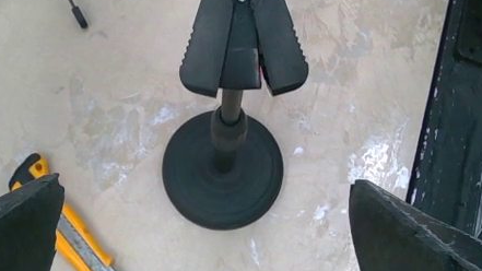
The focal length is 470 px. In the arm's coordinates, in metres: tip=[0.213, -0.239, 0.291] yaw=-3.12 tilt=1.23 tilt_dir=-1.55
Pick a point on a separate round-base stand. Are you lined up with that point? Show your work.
Separate round-base stand: pixel (222, 199)
Spot straight below the gripper: (211, 261)
Gap right in the picture ~ 0.008 m
Gap up in the picture ~ 0.050 m
Picture right, in the arm's axes = (cos(yaw), sin(yaw)) = (cos(-3.12), sin(-3.12)) = (-1.000, -0.022)
Picture up, in the arm's axes = (-sin(yaw), cos(yaw)) = (0.022, -1.000)
Move = gap right * picture right + gap up * picture up = 0.008 * (-1.000, -0.022) + 0.050 * (0.022, -1.000) = (-0.007, -0.050) m
Goal = tip + move = (0.213, -0.239) + (-0.007, -0.050) = (0.206, -0.289) m
Distance to move = sqrt((-0.007)**2 + (-0.050)**2) = 0.050 m
Lined up (within 0.02 m)? 0.050 >= 0.02, so no
